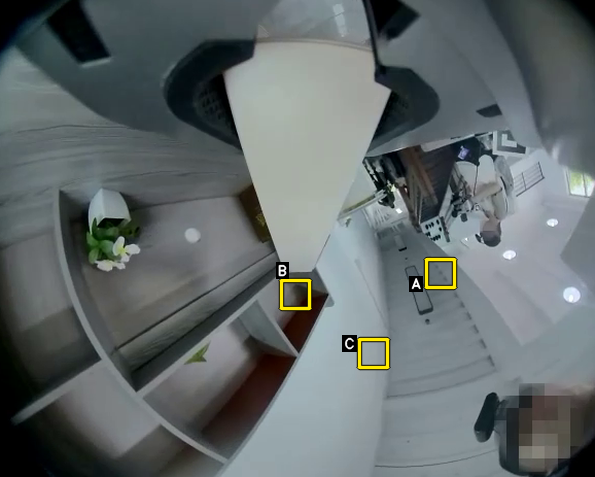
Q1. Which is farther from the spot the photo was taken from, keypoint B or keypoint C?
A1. Keypoint C.

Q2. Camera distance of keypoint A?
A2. 2.10 m.

